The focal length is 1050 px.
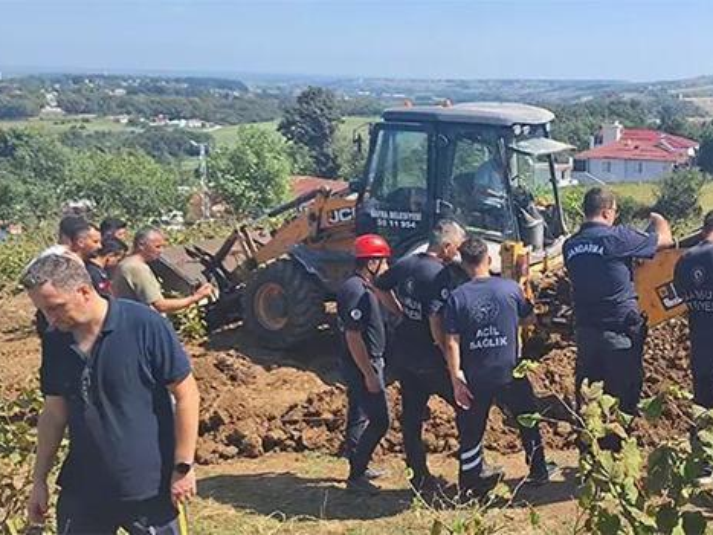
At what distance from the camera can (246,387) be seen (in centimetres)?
896

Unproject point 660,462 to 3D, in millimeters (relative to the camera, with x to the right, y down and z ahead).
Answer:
(927, 594, 3170)

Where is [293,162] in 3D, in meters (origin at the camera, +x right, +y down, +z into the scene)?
(-3.90, -6.53, 65.61)

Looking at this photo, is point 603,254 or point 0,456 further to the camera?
point 603,254

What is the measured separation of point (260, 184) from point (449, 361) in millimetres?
52609

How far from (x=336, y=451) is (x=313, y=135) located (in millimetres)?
64638

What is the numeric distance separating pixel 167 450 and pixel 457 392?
2.23 m

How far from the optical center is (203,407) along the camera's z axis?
8.18 m

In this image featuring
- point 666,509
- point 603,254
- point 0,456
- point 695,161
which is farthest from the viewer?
point 695,161

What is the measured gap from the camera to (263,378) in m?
9.23

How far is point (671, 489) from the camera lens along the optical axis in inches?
125

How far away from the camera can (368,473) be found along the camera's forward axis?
681 cm

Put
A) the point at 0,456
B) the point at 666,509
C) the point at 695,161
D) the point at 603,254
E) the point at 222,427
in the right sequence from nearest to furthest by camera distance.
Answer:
1. the point at 666,509
2. the point at 0,456
3. the point at 603,254
4. the point at 222,427
5. the point at 695,161

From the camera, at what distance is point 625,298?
243 inches

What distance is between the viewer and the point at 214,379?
29.6ft

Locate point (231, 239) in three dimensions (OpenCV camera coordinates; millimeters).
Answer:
(-1341, -303, 11293)

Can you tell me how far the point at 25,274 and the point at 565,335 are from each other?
5.81 metres

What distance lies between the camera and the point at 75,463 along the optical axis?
3946mm

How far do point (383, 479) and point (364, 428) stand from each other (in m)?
0.40

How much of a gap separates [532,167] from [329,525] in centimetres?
427

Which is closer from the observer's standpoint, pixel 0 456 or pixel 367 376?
pixel 0 456

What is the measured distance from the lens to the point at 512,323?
5810 millimetres

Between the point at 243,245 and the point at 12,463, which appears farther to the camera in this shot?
the point at 243,245
